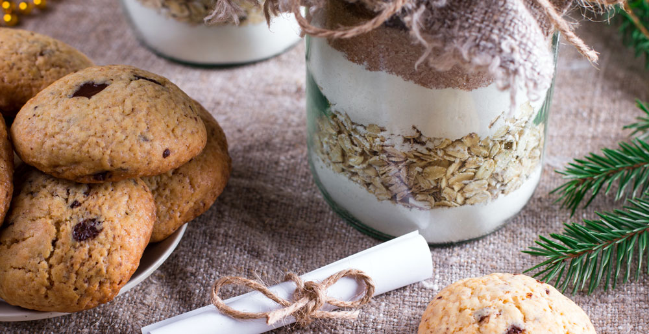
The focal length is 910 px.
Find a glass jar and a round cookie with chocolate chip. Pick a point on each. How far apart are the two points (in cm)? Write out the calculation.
Glass jar: pixel (417, 141), depth: about 33.3 cm
Round cookie with chocolate chip: pixel (108, 125), depth: about 32.2 cm
Gap in the image plane: about 11.1 cm
Depth gap = 33.3 - 32.2 = 1.1 cm
Straight-line distance = sqrt(gap in the image plane^2 + depth gap^2) = sqrt(11.1^2 + 1.1^2) = 11.2 cm
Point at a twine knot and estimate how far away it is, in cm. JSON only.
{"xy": [300, 299], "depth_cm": 33.8}
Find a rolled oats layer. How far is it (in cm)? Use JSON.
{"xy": [431, 160], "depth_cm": 33.4}
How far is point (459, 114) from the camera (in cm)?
32.4
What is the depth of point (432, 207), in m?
0.353
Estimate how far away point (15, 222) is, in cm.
32.5
